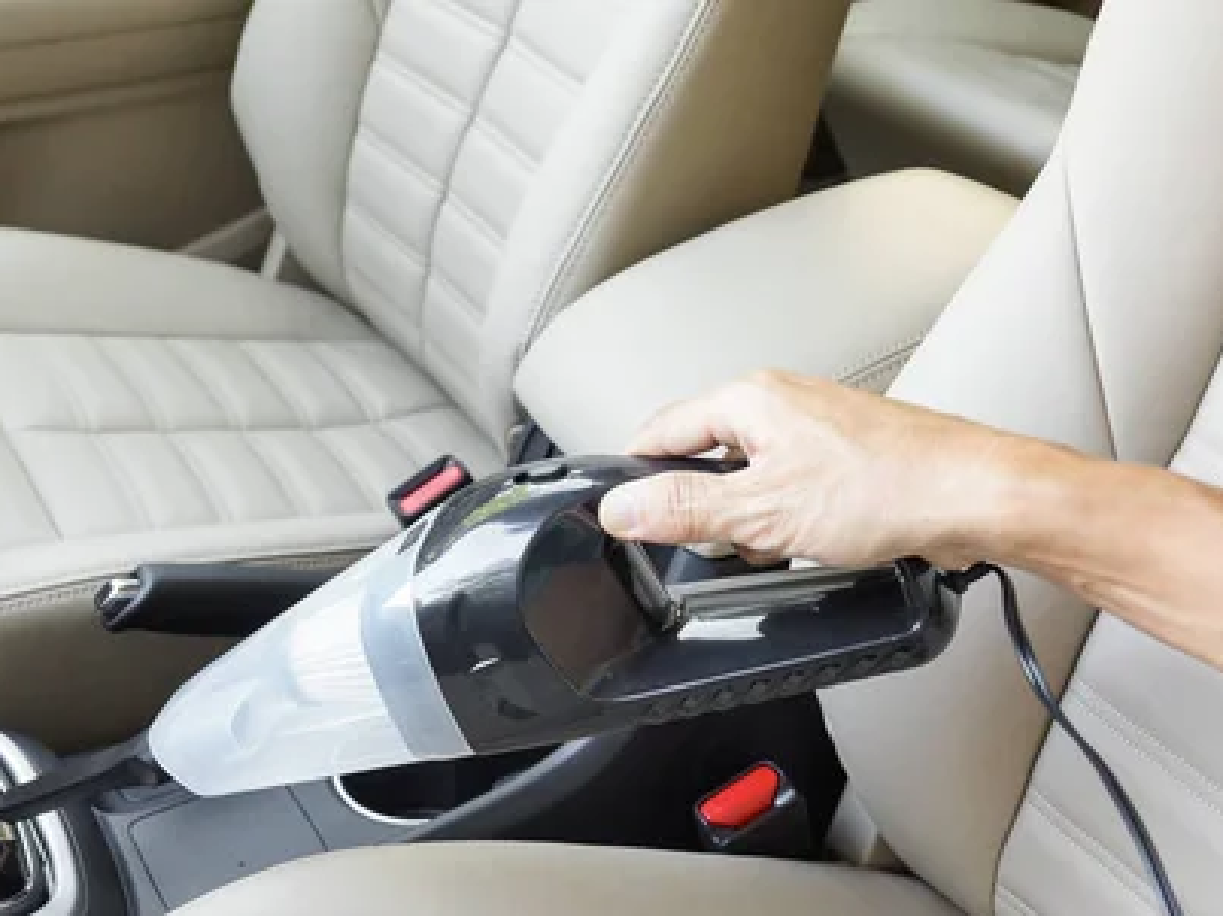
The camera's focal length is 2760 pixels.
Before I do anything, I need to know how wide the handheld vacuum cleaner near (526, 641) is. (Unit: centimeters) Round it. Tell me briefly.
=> The span of the handheld vacuum cleaner near (526, 641) from edge to edge is 11 cm.
